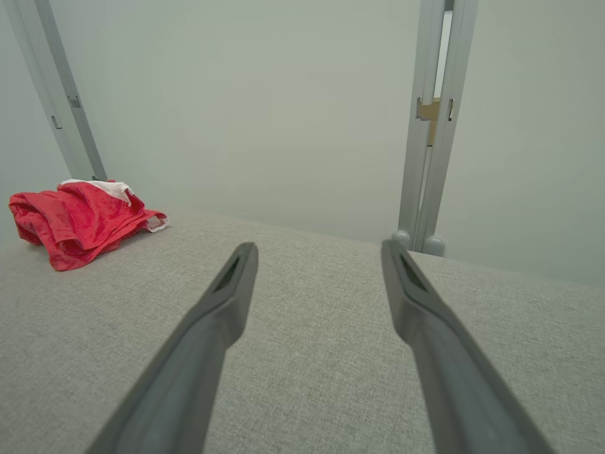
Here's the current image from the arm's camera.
- I'd like to know the width of the red garment. Tell me briefly.
- I'd put it at 15.9 cm.
